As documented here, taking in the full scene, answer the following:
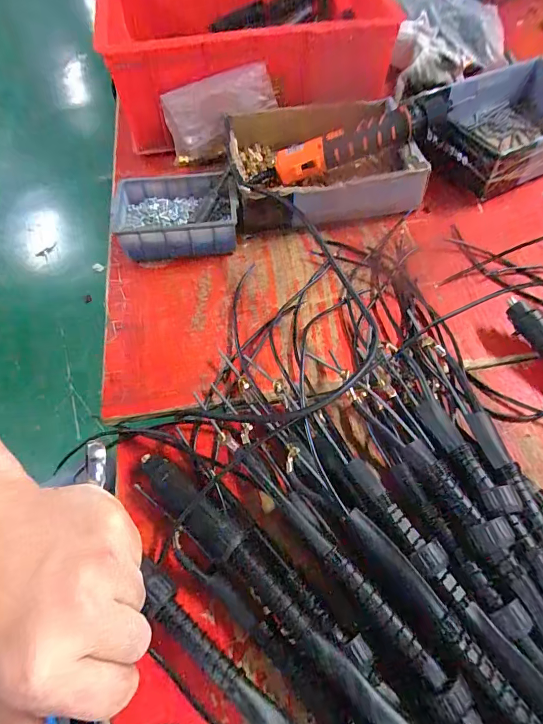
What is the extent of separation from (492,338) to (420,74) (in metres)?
0.508

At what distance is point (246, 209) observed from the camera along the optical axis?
19.51 inches

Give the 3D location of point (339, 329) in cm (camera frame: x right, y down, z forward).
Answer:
(7.5, -3.6, 45.2)

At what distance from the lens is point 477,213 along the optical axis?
0.552 meters

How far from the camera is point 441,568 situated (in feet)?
0.932

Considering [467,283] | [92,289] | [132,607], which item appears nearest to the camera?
[132,607]

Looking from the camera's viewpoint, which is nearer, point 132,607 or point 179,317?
point 132,607

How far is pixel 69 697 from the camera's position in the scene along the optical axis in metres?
0.171

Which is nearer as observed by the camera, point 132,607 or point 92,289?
point 132,607

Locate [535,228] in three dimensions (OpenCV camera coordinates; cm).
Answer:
(35.6, -18.0, 54.9)

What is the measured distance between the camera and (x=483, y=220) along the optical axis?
0.551 meters

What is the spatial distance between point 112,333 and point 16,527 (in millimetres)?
287

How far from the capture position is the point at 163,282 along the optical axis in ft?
1.615

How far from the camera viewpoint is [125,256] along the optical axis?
49.8cm

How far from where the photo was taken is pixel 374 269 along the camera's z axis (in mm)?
490

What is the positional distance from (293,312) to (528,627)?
33.4cm

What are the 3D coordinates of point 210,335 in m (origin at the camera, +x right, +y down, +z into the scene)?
(-0.068, -0.029, 0.452)

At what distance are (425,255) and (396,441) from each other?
10.68 inches

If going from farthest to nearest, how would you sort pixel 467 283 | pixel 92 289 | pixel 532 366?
pixel 92 289 → pixel 467 283 → pixel 532 366

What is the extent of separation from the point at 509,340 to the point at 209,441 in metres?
0.337

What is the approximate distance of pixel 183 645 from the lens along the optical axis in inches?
11.42

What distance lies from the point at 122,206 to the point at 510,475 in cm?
50.8
